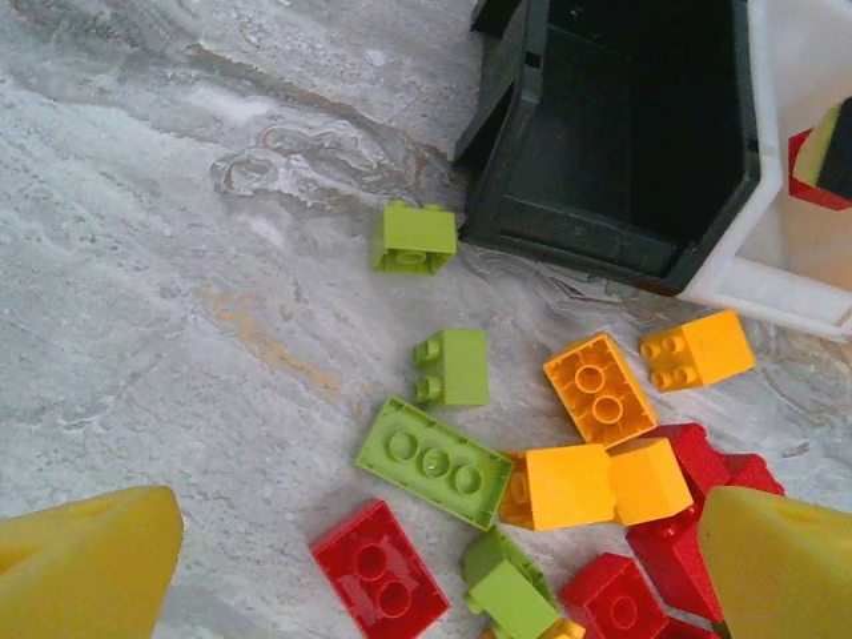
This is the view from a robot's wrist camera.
With x counting up from the image's left edge, would assigning the long light green brick at pixel <434, 462>'s x to the orange studs-up brick at pixel <598, 388> by mistake give an x that is too large or too small?
Answer: too small
Assuming the lens faces south, is the orange studs-up brick at pixel <598, 388> west or east of the long light green brick at pixel <434, 462>?
Answer: west
